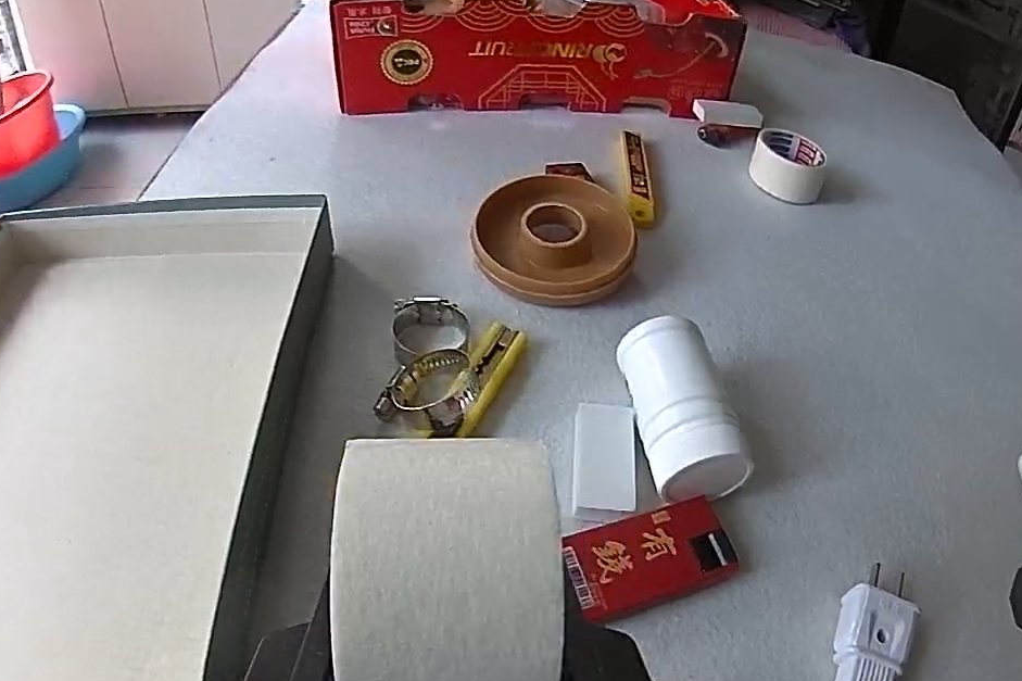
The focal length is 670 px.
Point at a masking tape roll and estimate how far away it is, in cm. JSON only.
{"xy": [446, 571], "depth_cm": 8.2}
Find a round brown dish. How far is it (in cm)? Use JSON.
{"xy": [555, 238], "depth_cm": 33.6}
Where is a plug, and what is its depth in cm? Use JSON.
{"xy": [874, 630], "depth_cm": 19.9}
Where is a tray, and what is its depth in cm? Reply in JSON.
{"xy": [36, 542], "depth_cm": 23.2}
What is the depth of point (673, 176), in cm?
39.5
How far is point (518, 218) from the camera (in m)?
0.34
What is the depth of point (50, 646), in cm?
20.6
